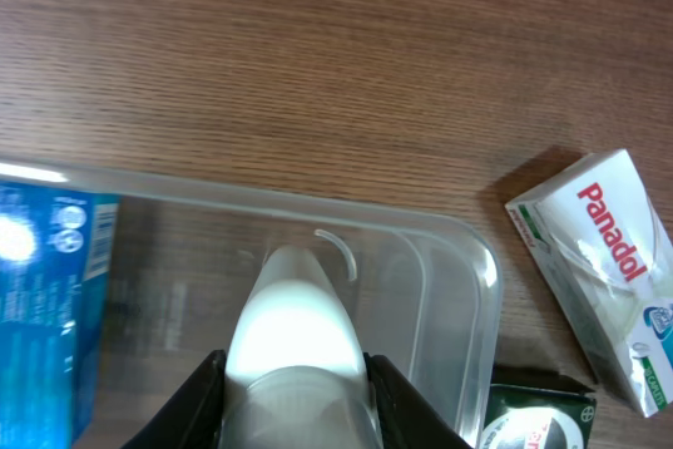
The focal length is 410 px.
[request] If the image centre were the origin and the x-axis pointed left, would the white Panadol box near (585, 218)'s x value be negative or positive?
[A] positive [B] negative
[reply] B
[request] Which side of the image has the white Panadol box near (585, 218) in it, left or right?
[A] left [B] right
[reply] B
